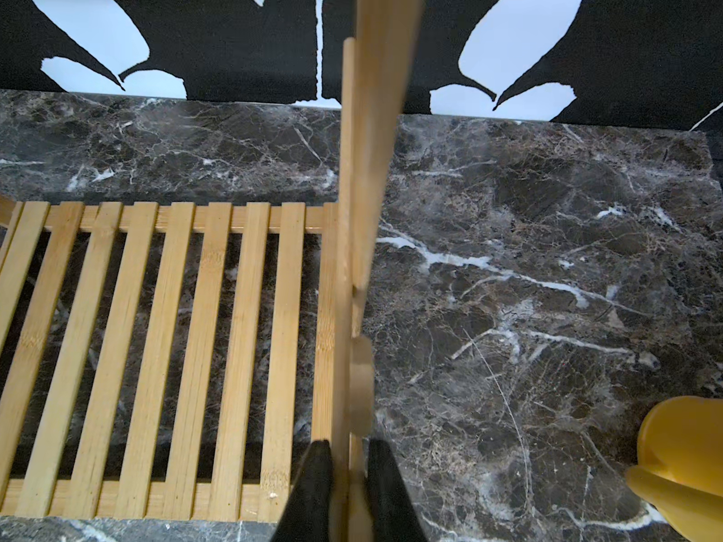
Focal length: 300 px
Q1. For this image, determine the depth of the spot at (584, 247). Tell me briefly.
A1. The camera sees the spot at (584, 247) at a depth of 284 millimetres.

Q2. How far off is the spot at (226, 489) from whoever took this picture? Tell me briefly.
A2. Seen from the camera, the spot at (226, 489) lies at a depth of 192 millimetres.

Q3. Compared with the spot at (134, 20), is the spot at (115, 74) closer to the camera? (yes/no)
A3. No.

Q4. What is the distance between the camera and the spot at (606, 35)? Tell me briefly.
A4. In camera coordinates, the spot at (606, 35) has a depth of 258 millimetres.

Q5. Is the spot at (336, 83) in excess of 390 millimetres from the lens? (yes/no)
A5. No.

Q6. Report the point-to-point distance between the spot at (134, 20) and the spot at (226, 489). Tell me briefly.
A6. The spot at (226, 489) lies at a distance from the spot at (134, 20) of about 353 millimetres.

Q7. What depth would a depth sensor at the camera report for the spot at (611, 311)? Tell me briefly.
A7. The z-distance from the camera to the spot at (611, 311) is 268 millimetres.

